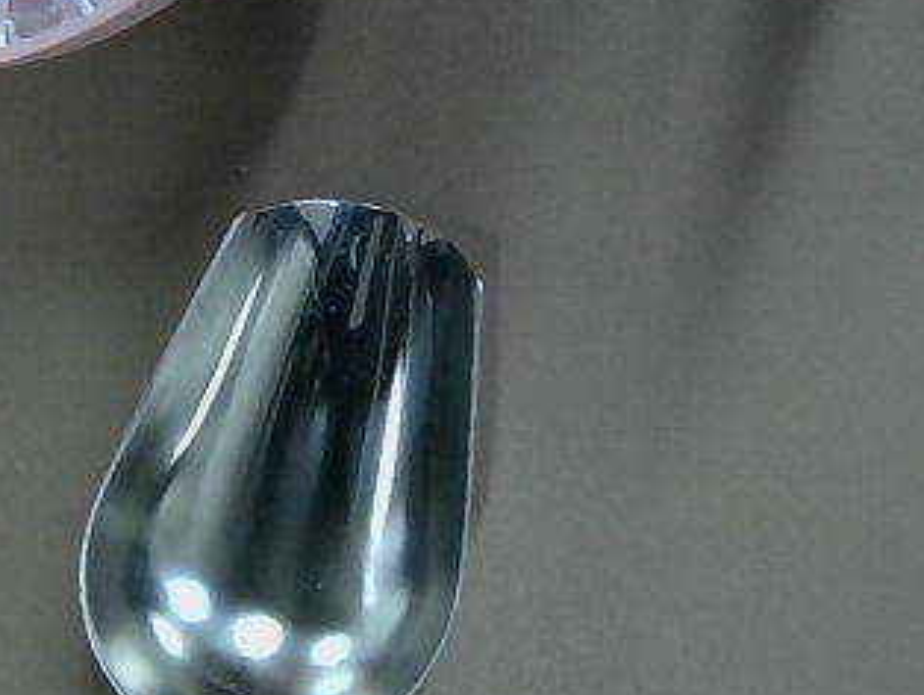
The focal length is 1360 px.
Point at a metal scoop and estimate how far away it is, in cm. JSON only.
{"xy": [272, 546], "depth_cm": 36.2}
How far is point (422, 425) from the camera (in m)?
0.37
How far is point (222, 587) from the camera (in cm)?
36.2
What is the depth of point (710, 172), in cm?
38.4
